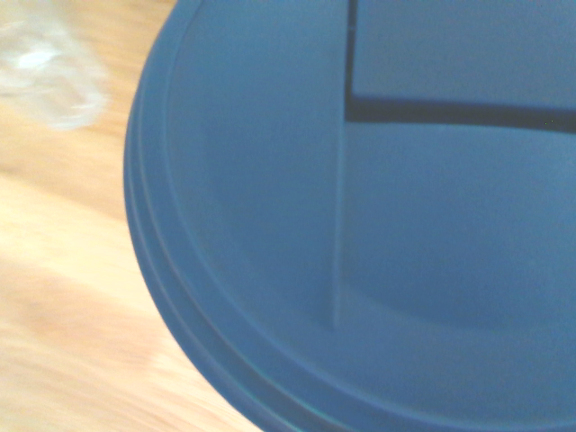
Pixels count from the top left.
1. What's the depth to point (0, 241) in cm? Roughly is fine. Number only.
41
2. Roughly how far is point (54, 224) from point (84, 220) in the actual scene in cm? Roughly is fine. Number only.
2
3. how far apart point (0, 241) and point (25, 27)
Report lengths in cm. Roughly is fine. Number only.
18
